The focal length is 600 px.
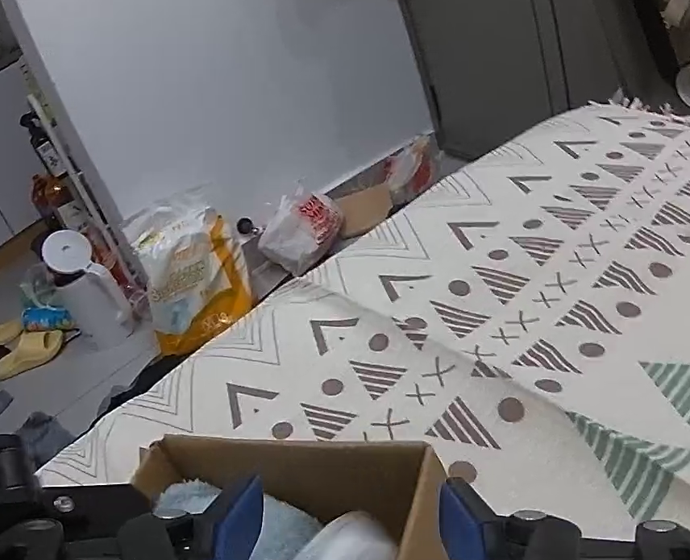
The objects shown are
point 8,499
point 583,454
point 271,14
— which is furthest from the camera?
point 271,14

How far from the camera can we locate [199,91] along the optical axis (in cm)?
127.8

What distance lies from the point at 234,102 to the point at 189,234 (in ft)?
1.186

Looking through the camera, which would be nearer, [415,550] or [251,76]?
[415,550]

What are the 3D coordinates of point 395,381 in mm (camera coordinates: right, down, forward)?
(33, 65, 384)

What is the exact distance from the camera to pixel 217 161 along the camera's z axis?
135.8cm

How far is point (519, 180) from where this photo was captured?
20.93 inches

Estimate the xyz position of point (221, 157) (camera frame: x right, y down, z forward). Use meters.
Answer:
(-0.284, -0.286, 1.358)

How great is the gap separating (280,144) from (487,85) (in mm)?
536

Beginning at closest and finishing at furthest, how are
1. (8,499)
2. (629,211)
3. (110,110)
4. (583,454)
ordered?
(8,499) < (583,454) < (629,211) < (110,110)

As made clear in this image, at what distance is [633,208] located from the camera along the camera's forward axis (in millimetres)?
450

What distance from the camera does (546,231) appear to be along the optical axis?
0.462m

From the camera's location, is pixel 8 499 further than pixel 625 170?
No

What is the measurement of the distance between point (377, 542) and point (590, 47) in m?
1.168

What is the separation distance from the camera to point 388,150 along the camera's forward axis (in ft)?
5.293

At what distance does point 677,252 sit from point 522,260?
0.392 ft

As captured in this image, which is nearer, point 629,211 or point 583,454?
point 583,454

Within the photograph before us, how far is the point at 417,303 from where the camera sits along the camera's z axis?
1.468 feet

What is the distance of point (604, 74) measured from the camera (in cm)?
112.0

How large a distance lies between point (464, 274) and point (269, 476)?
0.806 ft

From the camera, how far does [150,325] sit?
55.85 inches

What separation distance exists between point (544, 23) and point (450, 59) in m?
0.351

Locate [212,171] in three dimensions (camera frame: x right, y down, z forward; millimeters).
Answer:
(-305, -255, 1358)
